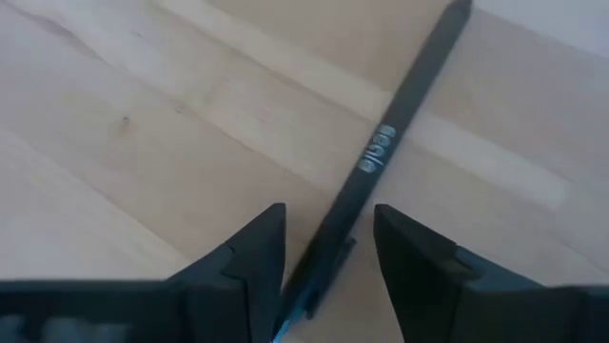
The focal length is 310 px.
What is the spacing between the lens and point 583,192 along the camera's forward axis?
0.329ft

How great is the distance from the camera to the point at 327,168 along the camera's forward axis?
0.371ft

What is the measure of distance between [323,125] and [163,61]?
0.250ft

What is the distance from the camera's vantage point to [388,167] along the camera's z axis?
11.0 cm

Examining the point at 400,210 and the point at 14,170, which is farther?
the point at 14,170

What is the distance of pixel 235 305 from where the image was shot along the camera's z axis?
5.2cm

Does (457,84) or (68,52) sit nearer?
(457,84)

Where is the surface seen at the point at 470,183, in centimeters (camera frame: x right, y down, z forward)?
(5.7, 0.4, 10.6)

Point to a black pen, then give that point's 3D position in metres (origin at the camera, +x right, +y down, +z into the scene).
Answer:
[381, 157], at (0.028, -0.005, 0.111)

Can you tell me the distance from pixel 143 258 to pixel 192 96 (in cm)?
6.7

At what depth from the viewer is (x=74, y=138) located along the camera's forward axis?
0.13 m

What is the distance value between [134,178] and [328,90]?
0.09 m

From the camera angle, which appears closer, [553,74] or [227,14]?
[553,74]

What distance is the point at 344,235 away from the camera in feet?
0.35

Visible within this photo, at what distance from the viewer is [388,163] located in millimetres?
110

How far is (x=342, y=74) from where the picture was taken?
12.0 centimetres

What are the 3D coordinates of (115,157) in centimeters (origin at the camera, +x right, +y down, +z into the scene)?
(-7.8, -0.6, 12.5)

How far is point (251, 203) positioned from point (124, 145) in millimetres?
61
